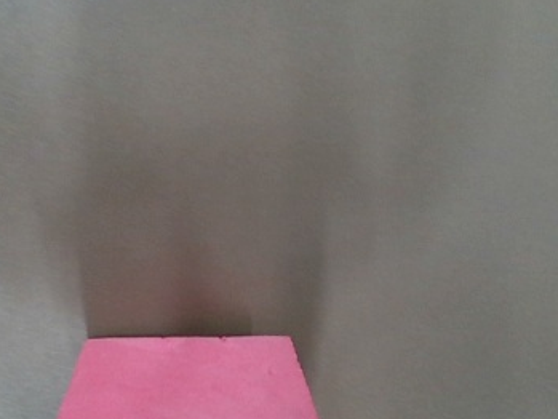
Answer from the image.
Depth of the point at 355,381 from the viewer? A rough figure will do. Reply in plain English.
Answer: The point at 355,381 sits 8 inches from the camera.
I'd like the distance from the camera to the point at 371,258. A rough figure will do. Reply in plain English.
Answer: The distance from the camera to the point at 371,258 comes out to 7 inches.
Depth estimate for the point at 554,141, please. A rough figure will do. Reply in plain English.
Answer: Measured from the camera, the point at 554,141 is 7 inches away.
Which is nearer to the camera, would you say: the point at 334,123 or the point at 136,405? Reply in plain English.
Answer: Of the point at 334,123 and the point at 136,405, nearest the camera position is the point at 136,405.
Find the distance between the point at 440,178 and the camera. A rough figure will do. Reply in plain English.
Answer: Seen from the camera, the point at 440,178 lies at a depth of 7 inches.
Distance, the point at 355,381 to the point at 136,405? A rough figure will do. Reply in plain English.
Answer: The Euclidean distance from the point at 355,381 to the point at 136,405 measures 3 inches.
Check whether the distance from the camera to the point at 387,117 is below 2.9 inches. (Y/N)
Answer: N
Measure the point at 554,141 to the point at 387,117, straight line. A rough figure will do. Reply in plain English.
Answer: Between the point at 554,141 and the point at 387,117, the distance is 2 inches.
